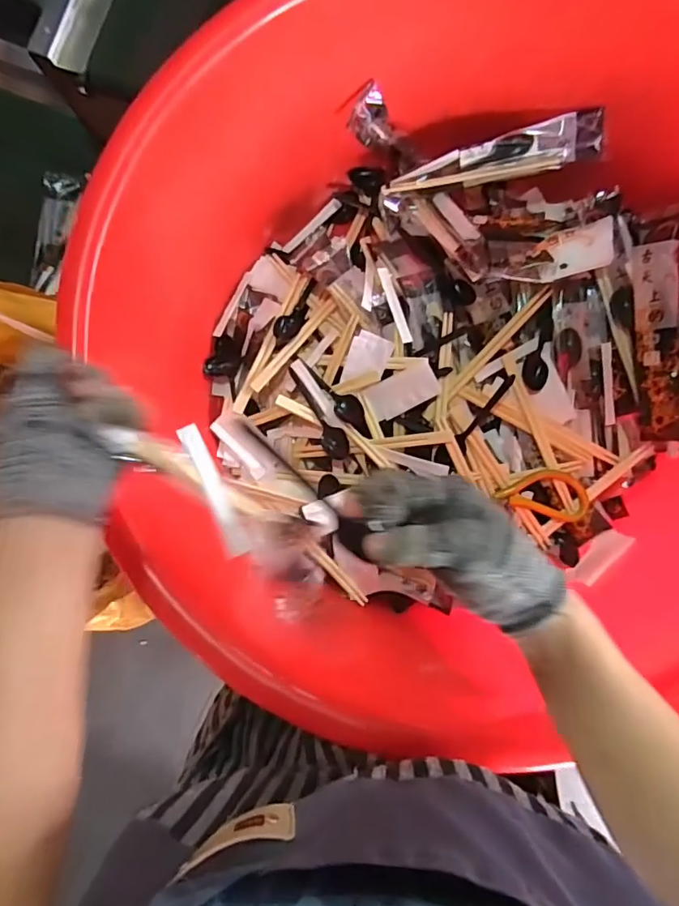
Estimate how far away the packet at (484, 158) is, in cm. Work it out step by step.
Edges: (384, 191), (604, 121)
Physical size ≈ 25.3 cm
Size in pixels = √((604 - 384)² + (191 - 121)²) = 231 px
Focal length ≈ 520 px
Depth = focal length × physical size / size in pixels = 520 × 25.3 / 231 = 57.0 cm
